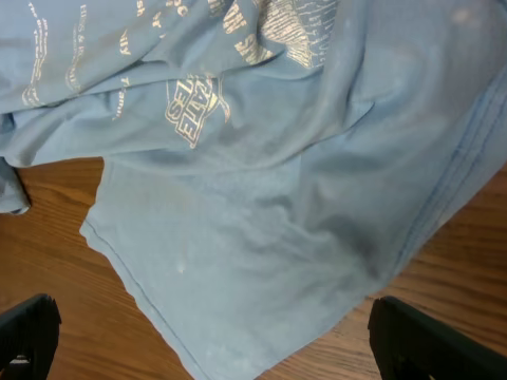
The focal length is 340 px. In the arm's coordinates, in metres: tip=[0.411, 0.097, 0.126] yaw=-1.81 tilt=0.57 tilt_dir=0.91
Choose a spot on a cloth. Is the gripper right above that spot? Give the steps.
Cloth: at (299, 125)
Spot straight below the gripper: (325, 208)
Gap right in the picture ≈ -0.016 m
Gap up in the picture ≈ 0.050 m
Picture right, in the arm's axes = (cos(yaw), sin(yaw)) = (cos(-1.81), sin(-1.81)) = (-0.237, -0.972)
Picture up, in the arm's axes = (-sin(yaw), cos(yaw)) = (0.972, -0.237)
Move = gap right · picture right + gap up · picture up = -0.016 · (-0.237, -0.972) + 0.050 · (0.972, -0.237) = (0.052, 0.004) m
New position = tip + move = (0.411, 0.097) + (0.052, 0.004) = (0.463, 0.101) m
Length of the move = √(0.052² + 0.004²) = 0.052 m
Lined up (within 0.02 m)? 0.052 ≥ 0.02, so no
